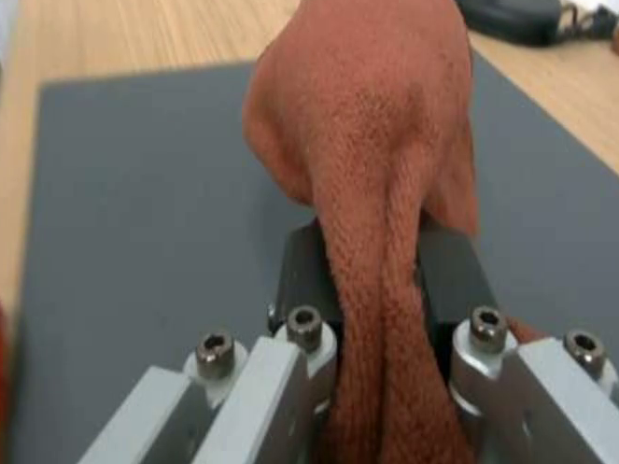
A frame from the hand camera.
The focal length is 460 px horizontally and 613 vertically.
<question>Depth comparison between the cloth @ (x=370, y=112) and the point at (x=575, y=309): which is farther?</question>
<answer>the point at (x=575, y=309)</answer>
